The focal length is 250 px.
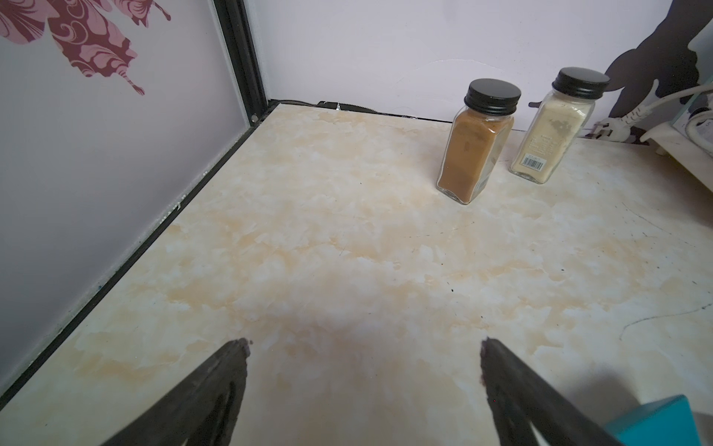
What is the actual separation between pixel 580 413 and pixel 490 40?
1.352 ft

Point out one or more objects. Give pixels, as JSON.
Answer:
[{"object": "teal wedge", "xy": [655, 425]}]

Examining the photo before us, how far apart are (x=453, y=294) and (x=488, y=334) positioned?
0.109 feet

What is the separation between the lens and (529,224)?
250 mm

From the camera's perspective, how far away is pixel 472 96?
0.687 feet

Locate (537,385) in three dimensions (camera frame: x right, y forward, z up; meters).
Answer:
(0.050, 0.070, -0.045)

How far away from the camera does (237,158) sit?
0.308 m

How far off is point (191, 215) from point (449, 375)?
0.255m

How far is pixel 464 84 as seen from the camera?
383mm

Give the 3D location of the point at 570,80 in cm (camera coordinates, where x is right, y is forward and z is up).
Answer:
(19.6, 22.9, 11.6)

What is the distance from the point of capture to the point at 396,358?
0.165m

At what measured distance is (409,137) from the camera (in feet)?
1.155

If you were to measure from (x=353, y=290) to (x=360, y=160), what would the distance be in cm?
16.6

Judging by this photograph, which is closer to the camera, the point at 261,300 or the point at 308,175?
the point at 261,300

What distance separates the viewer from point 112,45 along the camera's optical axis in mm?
235

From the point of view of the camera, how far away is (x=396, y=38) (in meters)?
0.361

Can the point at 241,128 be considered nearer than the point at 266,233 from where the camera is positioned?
No

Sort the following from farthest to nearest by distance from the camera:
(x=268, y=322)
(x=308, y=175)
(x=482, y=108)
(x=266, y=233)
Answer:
(x=308, y=175), (x=266, y=233), (x=482, y=108), (x=268, y=322)
